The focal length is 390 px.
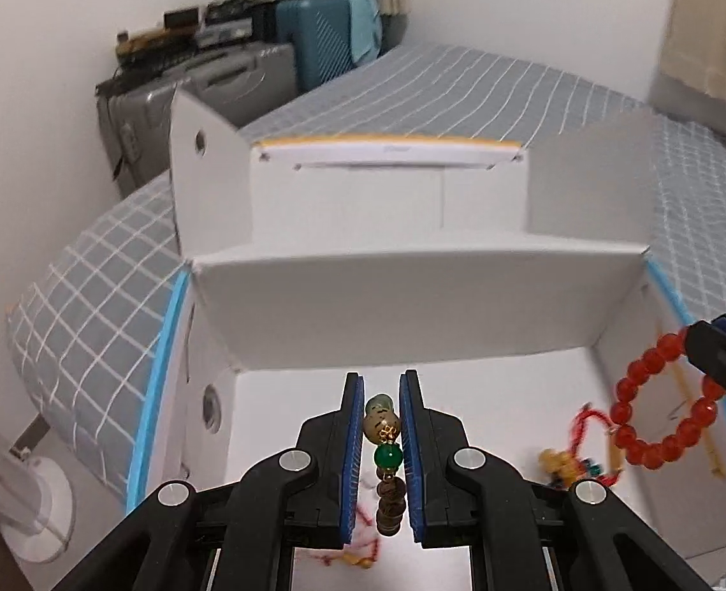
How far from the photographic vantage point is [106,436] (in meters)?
0.27

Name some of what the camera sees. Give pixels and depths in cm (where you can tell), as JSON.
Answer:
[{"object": "brown bead bracelet", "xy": [387, 487]}, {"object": "open white box", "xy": [415, 315], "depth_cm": 27.3}]

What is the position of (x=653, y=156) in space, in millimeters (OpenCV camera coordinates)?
(225, -109, 229)

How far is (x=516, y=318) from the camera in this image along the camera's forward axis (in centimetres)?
28.3

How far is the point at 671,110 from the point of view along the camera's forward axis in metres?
0.81

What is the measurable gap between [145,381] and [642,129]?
0.47 meters

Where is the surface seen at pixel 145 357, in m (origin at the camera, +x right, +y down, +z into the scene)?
(-0.198, 0.056, 0.314)

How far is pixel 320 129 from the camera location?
27.09 inches

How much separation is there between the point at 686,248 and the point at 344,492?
65.4cm

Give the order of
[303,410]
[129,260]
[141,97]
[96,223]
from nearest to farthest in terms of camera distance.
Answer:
[303,410] → [129,260] → [96,223] → [141,97]

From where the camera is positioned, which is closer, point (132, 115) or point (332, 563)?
point (332, 563)

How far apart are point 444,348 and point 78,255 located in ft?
1.49

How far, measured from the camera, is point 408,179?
443 millimetres

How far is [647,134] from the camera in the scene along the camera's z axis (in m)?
0.23

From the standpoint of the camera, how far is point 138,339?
328 millimetres

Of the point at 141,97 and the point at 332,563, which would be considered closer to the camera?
the point at 332,563

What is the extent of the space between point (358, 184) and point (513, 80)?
2.514 feet

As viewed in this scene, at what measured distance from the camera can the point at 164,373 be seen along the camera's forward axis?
0.589 ft
